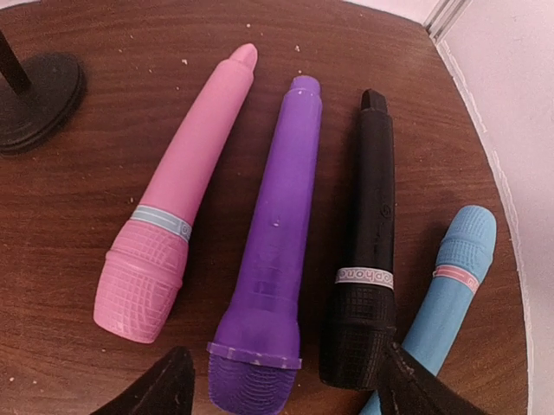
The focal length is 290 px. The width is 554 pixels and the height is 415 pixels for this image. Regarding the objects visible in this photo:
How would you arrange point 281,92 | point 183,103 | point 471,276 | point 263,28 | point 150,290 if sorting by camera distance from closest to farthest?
point 150,290, point 471,276, point 183,103, point 281,92, point 263,28

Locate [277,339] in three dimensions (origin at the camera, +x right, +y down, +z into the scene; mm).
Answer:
(-2, 64, 130)

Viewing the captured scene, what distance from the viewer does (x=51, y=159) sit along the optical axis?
0.579ft

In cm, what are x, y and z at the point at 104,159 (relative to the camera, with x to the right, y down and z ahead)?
(-12.9, -3.4, 18.7)

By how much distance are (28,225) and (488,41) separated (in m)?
0.56

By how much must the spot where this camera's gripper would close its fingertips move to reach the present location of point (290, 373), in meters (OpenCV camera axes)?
(0.003, 0.027, 0.036)

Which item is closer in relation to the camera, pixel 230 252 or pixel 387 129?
pixel 230 252

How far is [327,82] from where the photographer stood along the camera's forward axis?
25.8cm

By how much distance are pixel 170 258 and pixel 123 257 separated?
25 mm

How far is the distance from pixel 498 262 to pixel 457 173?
0.10 metres

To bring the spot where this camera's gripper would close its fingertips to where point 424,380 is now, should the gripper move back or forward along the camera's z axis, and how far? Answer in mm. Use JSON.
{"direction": "back", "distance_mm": 29}

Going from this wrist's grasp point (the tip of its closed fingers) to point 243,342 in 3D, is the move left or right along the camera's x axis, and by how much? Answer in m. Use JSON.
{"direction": "left", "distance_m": 0.019}

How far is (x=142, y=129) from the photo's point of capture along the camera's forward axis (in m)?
0.20

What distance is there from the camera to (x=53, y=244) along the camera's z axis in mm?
158

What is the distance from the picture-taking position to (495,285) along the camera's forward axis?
0.730 feet

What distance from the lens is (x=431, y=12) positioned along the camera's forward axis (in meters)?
0.36

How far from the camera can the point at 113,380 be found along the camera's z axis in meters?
0.14

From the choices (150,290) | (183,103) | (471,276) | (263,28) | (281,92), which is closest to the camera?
(150,290)

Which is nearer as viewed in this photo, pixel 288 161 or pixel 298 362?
pixel 298 362

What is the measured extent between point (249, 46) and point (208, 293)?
0.628 feet

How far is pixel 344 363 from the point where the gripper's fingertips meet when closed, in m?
0.07

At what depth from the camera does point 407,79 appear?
0.959 feet

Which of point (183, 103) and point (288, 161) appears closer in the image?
point (288, 161)

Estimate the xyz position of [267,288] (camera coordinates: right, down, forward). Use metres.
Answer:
(-0.007, 0.041, 0.143)

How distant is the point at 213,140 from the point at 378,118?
0.13 meters

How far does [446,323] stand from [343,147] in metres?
0.15

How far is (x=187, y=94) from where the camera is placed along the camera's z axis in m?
0.22
